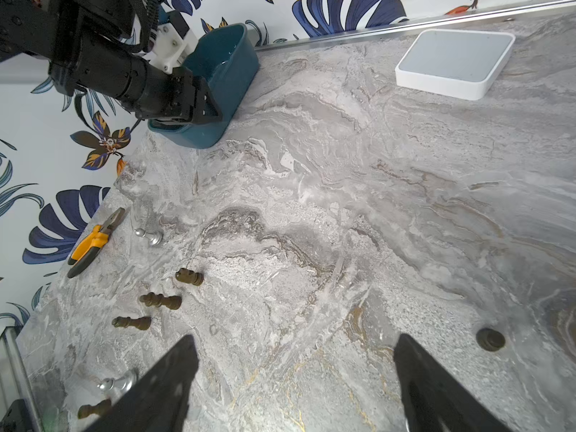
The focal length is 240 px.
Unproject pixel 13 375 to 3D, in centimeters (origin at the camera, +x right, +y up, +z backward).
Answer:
(-50.4, -27.5, -47.1)

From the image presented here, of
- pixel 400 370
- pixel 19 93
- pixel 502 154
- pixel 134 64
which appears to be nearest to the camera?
pixel 400 370

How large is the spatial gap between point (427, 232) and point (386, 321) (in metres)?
0.090

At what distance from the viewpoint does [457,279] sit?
0.210 m

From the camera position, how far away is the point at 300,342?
251mm

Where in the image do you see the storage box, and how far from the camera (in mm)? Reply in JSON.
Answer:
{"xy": [232, 75], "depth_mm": 447}

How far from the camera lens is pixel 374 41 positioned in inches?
14.77

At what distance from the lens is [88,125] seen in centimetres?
59.5

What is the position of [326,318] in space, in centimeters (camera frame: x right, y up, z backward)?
(4.0, -9.8, -24.8)

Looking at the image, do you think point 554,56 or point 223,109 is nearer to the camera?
point 554,56

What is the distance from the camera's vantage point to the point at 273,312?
27.7 cm

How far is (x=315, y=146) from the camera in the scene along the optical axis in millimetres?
347

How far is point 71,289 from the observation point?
0.489 metres

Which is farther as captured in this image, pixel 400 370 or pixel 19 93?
pixel 19 93

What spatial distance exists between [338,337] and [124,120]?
0.717 metres

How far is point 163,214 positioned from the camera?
17.73 inches

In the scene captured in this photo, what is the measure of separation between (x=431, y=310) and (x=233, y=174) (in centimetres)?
32.6

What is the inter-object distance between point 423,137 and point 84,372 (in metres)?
0.571
